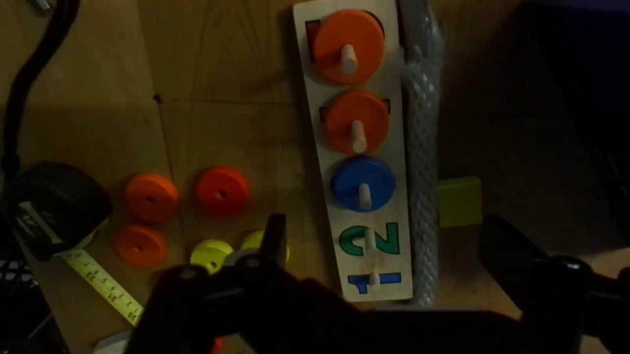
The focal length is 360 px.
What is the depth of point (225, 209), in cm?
25.4
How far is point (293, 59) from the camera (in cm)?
21.1
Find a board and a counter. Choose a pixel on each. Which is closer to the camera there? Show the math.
Board: at (355, 264), depth: about 26.5 cm
Counter: at (241, 137), depth: about 23.7 cm
Depths: 23.7 < 26.5
Answer: counter
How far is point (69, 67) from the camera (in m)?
0.225
